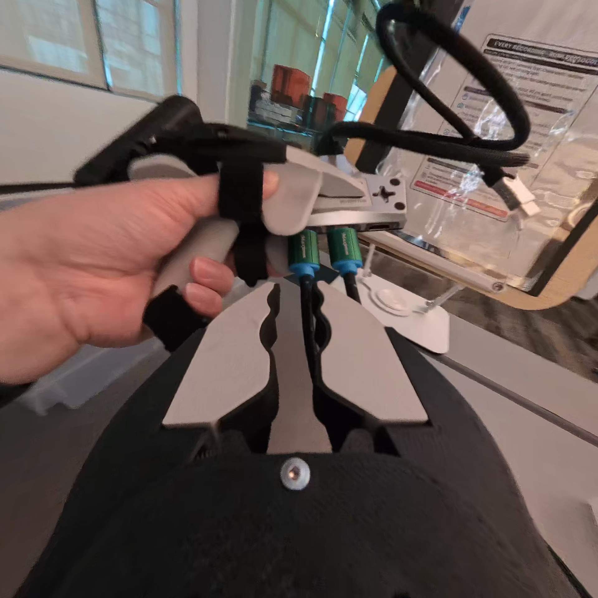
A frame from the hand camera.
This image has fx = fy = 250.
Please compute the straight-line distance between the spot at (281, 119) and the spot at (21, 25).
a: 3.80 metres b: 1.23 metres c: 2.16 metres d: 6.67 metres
c
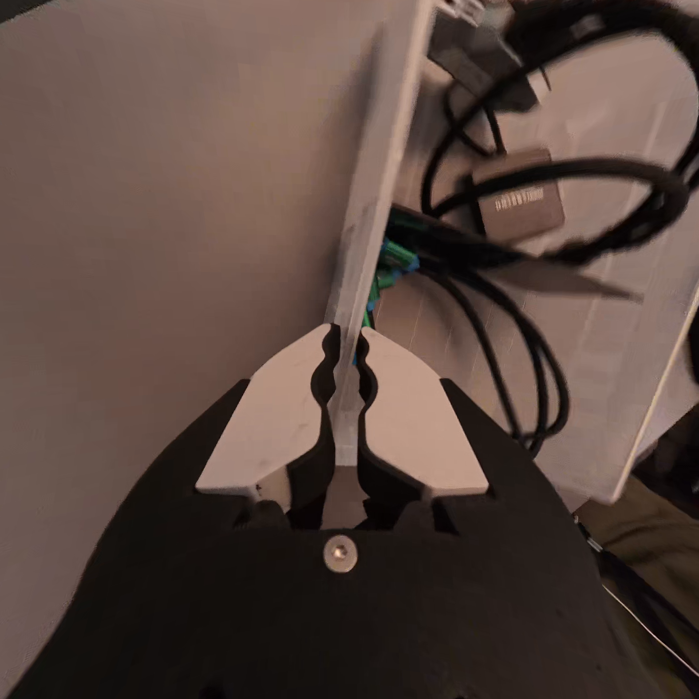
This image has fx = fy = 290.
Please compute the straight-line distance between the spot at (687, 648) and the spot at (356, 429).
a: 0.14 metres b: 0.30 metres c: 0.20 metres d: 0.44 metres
d
